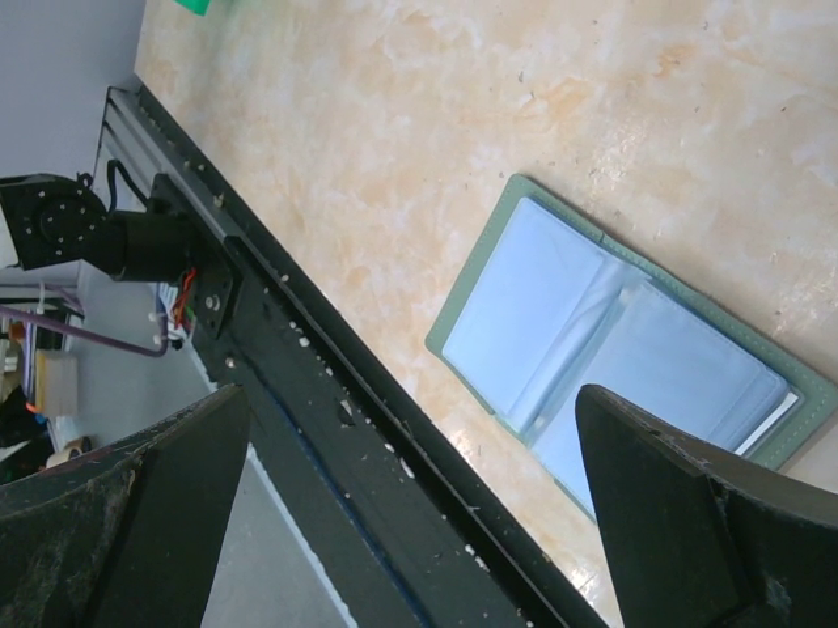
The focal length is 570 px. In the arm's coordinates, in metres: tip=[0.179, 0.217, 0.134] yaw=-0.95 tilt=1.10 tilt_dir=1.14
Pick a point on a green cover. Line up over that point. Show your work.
Green cover: pixel (821, 398)
Going straight down, the gripper lands at: (610, 372)
Gap right in the picture ≈ 0.072 m
Gap up in the picture ≈ -0.005 m
Picture right, in the arm's axes = (cos(yaw), sin(yaw)) = (cos(-0.95), sin(-0.95)) = (0.582, -0.813)
Picture up, in the arm's axes = (-sin(yaw), cos(yaw)) = (0.813, 0.582)
Move = gap right · picture right + gap up · picture up = 0.072 · (0.582, -0.813) + (-0.005) · (0.813, 0.582) = (0.038, -0.061) m
New position = tip + move = (0.179, 0.217) + (0.038, -0.061) = (0.217, 0.156) m
Distance to move = √(0.038² + (-0.061)²) = 0.072 m
Lined up before moving (within 0.02 m)? 0.072 ≥ 0.02, so no
